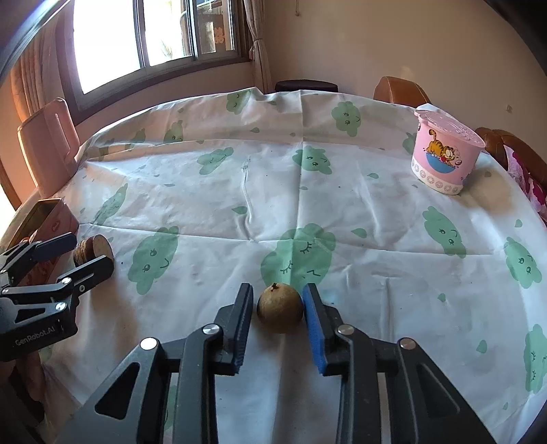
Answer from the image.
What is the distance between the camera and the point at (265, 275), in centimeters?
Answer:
13.9 centimeters
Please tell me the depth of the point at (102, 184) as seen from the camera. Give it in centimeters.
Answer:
24.1 centimeters
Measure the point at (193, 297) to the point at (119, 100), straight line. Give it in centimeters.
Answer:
140.8 centimeters
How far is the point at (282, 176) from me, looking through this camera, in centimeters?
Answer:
21.1 centimeters
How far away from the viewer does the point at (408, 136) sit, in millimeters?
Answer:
255 millimeters
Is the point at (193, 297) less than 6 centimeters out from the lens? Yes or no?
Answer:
no
